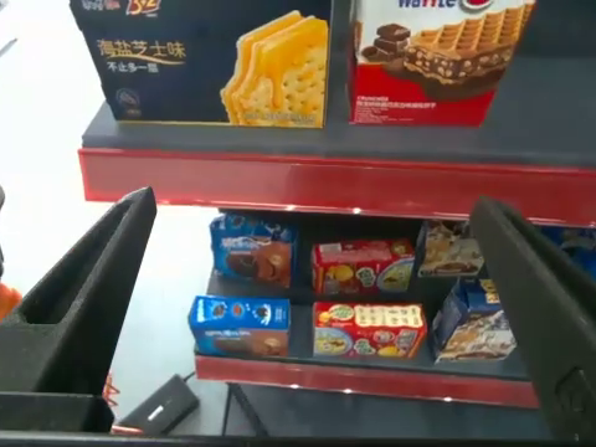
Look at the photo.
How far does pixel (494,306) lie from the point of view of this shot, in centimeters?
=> approx. 47.3cm
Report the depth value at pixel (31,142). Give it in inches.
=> approx. 65.6in
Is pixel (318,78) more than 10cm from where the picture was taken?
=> yes
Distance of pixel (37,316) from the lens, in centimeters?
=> approx. 7.9cm
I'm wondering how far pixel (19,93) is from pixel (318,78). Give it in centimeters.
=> approx. 215.5cm
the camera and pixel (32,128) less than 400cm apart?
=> yes
